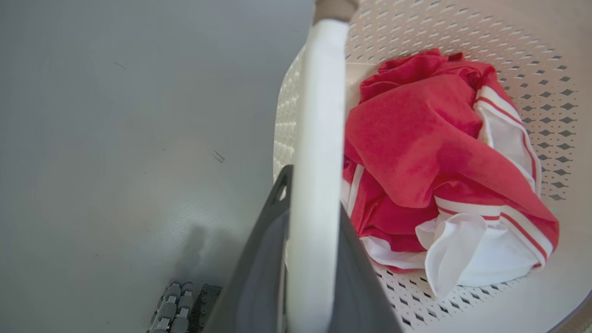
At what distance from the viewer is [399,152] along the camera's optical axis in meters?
0.166

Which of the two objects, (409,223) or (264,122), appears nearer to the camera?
(409,223)

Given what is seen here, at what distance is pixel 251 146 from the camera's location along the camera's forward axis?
0.381 meters

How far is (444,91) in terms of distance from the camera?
159 millimetres

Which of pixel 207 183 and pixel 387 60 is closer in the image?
pixel 387 60

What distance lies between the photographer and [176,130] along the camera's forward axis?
34.5cm

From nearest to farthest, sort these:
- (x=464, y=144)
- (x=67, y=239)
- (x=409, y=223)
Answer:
(x=464, y=144) < (x=409, y=223) < (x=67, y=239)

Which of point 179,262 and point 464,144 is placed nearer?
point 464,144

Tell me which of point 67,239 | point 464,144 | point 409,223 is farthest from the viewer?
point 67,239

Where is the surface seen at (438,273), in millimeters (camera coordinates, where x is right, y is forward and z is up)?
(117, 179, -94)

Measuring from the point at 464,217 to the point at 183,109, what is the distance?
37.1 centimetres

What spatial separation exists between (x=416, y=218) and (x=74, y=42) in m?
0.473

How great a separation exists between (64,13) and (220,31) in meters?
0.209

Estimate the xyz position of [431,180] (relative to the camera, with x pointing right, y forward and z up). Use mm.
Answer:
(107, 175, -17)

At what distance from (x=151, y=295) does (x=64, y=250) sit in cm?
14.8

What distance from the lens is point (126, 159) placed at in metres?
0.330

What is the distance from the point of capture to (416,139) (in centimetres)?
15.9

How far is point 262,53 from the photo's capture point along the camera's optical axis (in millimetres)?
364

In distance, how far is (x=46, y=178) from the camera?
305 millimetres

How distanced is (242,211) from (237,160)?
3.58 inches

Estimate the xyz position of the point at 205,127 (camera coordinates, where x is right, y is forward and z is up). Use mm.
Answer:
(-143, 357, 51)

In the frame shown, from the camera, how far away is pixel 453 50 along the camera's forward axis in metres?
0.198

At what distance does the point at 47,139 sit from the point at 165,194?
0.572ft
